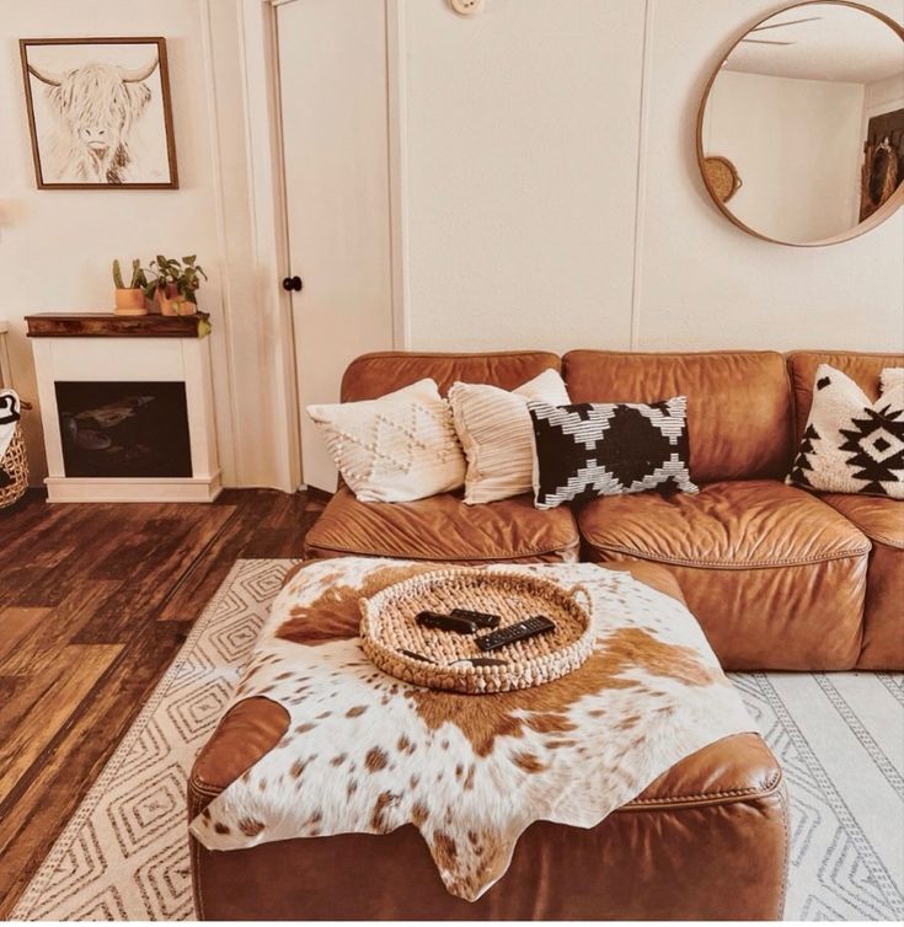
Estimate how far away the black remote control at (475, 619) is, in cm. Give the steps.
Opposite edges: (450, 613), (499, 624)
True size across the view ≈ 10.2 cm
Size in pixels = √((499 − 450)² + (624 − 613)²) = 50 px
Focal length ≈ 860 px
Distance = focal length × true size ÷ size in pixels = 860 × 10.2 ÷ 50 = 175.4 cm
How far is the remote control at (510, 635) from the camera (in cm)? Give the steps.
Opposite edges: (477, 647), (552, 620)
True size across the view ≈ 15.3 cm
Size in pixels = √((552 − 477)² + (647 − 620)²) = 80 px
Distance = focal length × true size ÷ size in pixels = 860 × 15.3 ÷ 80 = 164.5 cm
